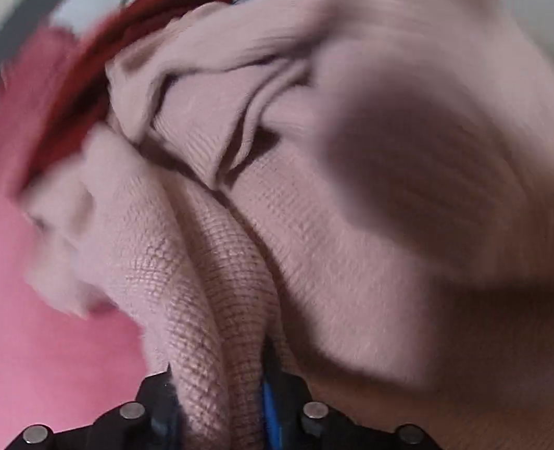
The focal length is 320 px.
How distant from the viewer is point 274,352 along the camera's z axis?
99 mm

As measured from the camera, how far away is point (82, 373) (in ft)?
0.798

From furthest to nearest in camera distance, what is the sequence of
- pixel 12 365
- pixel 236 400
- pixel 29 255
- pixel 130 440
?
pixel 29 255 → pixel 12 365 → pixel 236 400 → pixel 130 440

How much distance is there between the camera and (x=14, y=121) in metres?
0.970

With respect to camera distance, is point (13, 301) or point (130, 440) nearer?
point (130, 440)

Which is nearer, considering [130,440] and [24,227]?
[130,440]

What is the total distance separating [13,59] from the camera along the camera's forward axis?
0.983 m

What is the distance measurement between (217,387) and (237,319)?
25mm

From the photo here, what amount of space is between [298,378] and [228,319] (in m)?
0.030

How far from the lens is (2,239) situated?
1.836 feet

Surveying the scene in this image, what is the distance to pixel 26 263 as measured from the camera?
40.6cm

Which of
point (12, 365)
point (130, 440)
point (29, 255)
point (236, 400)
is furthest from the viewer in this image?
point (29, 255)

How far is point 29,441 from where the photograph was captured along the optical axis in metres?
0.047

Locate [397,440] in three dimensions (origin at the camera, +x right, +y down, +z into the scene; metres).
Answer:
(0.034, 0.053, 0.065)

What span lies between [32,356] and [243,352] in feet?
1.277

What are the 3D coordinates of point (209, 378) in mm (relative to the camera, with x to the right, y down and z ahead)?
(-18, 43, 81)

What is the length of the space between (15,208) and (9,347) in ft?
1.289

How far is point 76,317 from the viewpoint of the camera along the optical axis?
0.912ft

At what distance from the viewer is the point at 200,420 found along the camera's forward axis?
7.4 centimetres

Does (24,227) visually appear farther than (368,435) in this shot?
Yes

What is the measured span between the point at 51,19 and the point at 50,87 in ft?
1.530

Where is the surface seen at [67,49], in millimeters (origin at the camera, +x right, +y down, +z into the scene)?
(-813, -774, 983)

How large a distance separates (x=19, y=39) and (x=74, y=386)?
160.8cm
